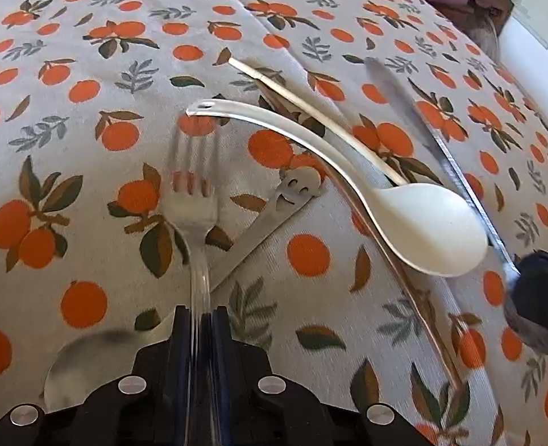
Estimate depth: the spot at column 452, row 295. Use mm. I'd say 168 mm.
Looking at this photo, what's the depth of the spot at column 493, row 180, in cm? Depth: 22.3 cm.
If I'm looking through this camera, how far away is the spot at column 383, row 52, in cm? Depth: 27.3 cm.
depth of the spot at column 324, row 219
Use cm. 17.2 cm or so.
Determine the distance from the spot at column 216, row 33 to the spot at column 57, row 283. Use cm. Just about 21.0 cm.
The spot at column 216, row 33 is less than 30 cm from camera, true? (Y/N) Y
